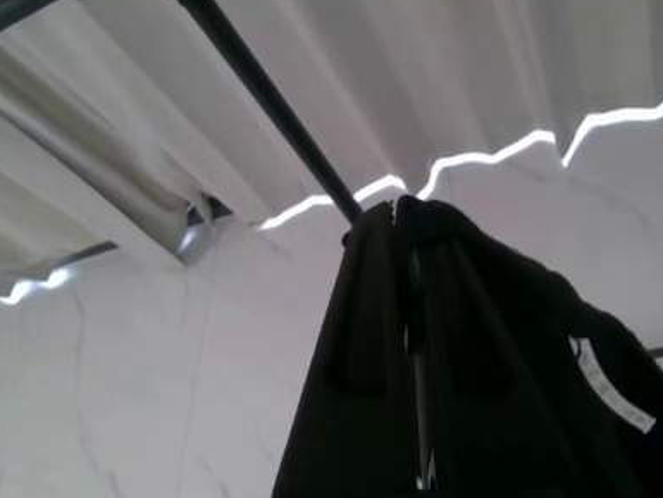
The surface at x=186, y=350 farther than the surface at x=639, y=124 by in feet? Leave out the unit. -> 1.0
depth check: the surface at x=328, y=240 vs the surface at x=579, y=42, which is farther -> surface at x=328, y=240
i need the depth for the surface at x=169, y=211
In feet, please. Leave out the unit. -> 5.9
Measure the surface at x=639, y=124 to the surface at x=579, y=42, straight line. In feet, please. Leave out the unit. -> 1.0
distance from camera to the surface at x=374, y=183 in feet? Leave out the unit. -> 5.4
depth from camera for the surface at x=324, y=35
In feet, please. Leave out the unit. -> 4.0
